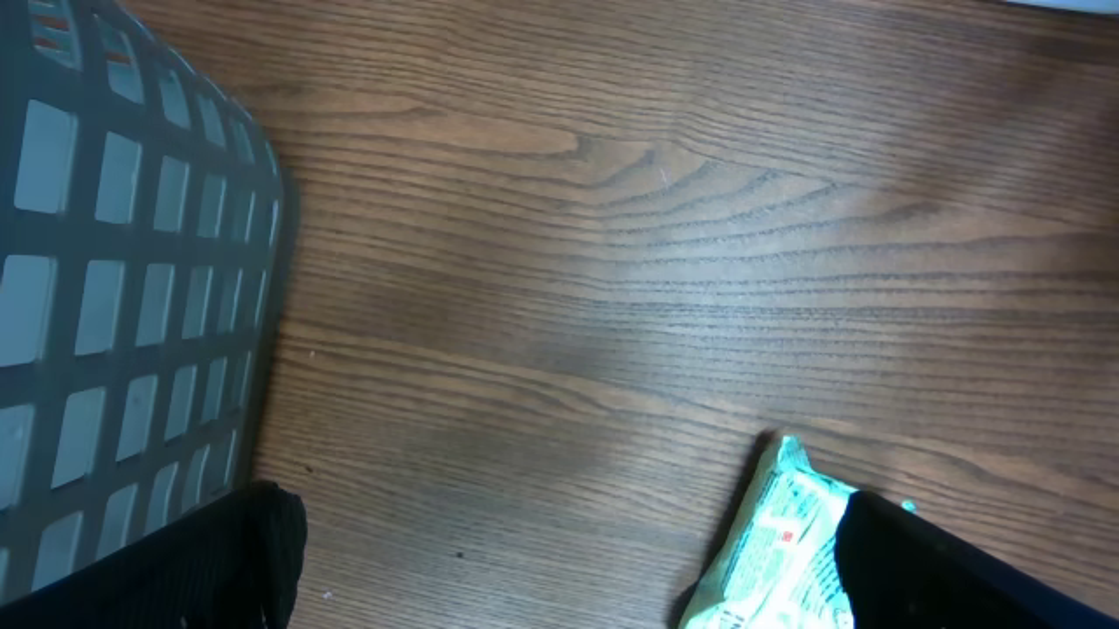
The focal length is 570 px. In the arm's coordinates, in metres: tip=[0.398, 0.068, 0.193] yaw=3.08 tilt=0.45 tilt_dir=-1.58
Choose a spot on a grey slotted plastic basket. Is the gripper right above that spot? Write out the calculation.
Grey slotted plastic basket: pixel (149, 201)
Spot straight below the gripper: (568, 380)
Offset right in the image ≈ -0.122 m
Offset up in the image ≈ 0.066 m
Image right, in the arm's axes = (cos(yaw), sin(yaw)) = (cos(3.08), sin(3.08)) = (-0.998, 0.062)
Image up, in the arm's axes = (-sin(yaw), cos(yaw)) = (-0.062, -0.998)
Move = offset right × image right + offset up × image up = -0.122 × (-0.998, 0.062) + 0.066 × (-0.062, -0.998) = (0.118, -0.073) m
Target = tip + move = (0.398, 0.068) + (0.118, -0.073) = (0.516, -0.005) m
Distance to move = √(0.118² + (-0.073)²) = 0.139 m
Lined up (within 0.02 m)? 0.139 ≥ 0.02, so no
